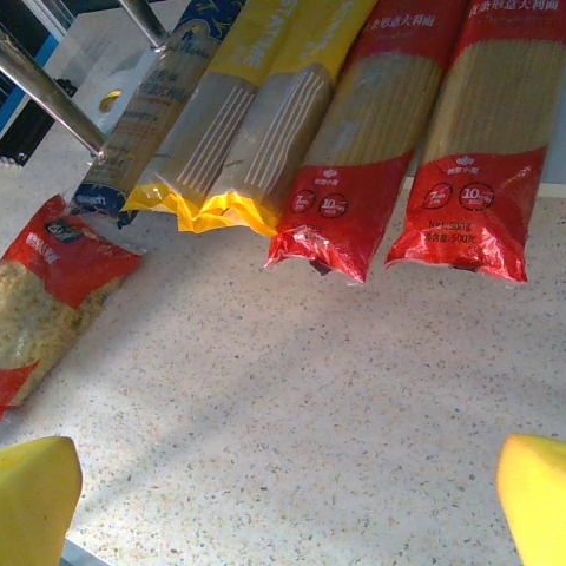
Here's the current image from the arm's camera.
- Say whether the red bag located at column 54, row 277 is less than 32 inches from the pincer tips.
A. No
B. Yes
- B
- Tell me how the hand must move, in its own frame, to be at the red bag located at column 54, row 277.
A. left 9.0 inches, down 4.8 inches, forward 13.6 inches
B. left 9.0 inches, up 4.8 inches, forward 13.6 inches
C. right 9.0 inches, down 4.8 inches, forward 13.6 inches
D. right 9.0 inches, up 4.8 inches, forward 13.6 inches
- A
